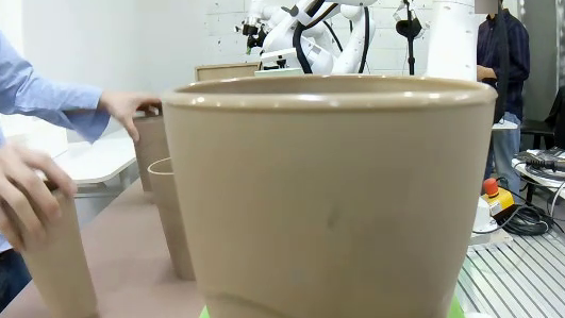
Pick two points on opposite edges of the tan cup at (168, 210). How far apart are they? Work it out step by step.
Actual size ≈ 16.8 cm
Edges: (158, 161), (183, 278)
Apparent size = √((183 - 158)² + (278 - 161)²) = 120 px
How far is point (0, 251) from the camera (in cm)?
55.3
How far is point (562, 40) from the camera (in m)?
2.864
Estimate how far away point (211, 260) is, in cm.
8.4
